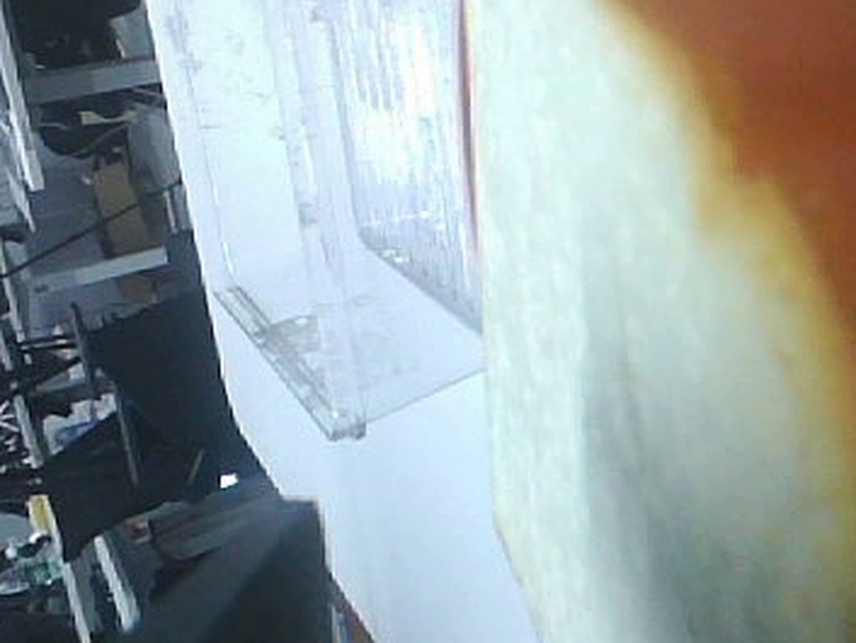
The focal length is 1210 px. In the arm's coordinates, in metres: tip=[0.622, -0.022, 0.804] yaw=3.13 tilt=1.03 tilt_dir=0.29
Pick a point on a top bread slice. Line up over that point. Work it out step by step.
Top bread slice: at (784, 450)
Where the gripper would land: (595, 568)
Offset right in the image ≈ 0.030 m
Offset up in the image ≈ 0.047 m
Image right, in the arm's axes = (cos(yaw), sin(yaw)) = (cos(3.13), sin(3.13)) = (-1.000, 0.012)
Image up, in the arm's axes = (-sin(yaw), cos(yaw)) = (-0.012, -1.000)
Move = offset right × image right + offset up × image up = 0.030 × (-1.000, 0.012) + 0.047 × (-0.012, -1.000) = (-0.031, -0.047) m
Goal = tip + move = (0.622, -0.022) + (-0.031, -0.047) = (0.591, -0.069) m
Distance to move = √((-0.031)² + (-0.047)²) = 0.056 m
Lined up already (within 0.02 m)? 0.056 ≥ 0.02, so no
